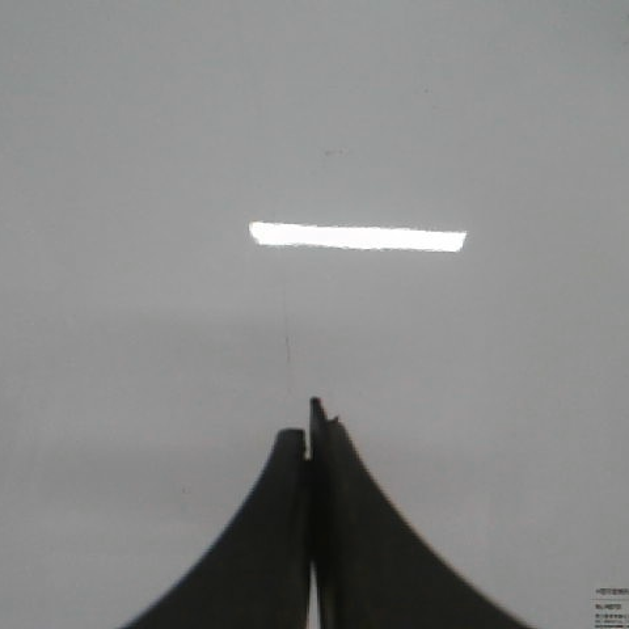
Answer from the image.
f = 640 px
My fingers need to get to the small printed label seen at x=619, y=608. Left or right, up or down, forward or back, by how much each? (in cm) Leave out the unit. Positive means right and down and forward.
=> 15.4, 18.8, 15.3
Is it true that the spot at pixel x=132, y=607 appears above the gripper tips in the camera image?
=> no
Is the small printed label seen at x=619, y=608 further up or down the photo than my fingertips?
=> down
